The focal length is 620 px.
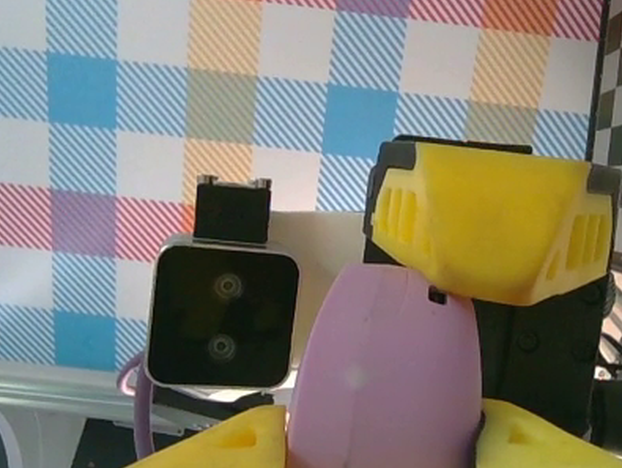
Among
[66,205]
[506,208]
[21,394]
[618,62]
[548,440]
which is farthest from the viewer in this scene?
[21,394]

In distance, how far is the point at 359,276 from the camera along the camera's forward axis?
0.331 ft

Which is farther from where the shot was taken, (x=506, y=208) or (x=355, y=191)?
(x=355, y=191)

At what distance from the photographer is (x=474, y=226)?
0.344ft

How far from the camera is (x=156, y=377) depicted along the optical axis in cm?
18.0

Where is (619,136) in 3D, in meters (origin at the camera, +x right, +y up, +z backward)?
(0.296, 0.093, -0.565)

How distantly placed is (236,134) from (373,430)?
731 millimetres

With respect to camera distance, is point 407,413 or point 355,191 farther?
point 355,191

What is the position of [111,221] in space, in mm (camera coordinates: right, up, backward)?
(-262, 18, -841)

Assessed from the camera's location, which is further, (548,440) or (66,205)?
(66,205)

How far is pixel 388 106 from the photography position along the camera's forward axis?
756 millimetres

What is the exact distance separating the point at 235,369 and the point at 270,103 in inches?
24.48

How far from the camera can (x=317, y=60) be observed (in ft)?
2.46

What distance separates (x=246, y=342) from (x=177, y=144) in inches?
25.64

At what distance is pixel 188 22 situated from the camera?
75.3 cm

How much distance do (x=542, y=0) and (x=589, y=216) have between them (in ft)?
2.22

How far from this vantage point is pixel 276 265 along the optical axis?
18.1cm

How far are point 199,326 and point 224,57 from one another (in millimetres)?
633

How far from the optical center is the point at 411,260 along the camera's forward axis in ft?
0.39

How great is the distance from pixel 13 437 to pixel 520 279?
352.4cm

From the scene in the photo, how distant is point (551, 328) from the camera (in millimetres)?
165

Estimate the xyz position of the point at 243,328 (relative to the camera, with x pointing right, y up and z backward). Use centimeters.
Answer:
(-1.9, -2.7, -18.2)

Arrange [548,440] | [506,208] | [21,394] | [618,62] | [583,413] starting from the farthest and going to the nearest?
[21,394] > [618,62] > [583,413] > [506,208] > [548,440]
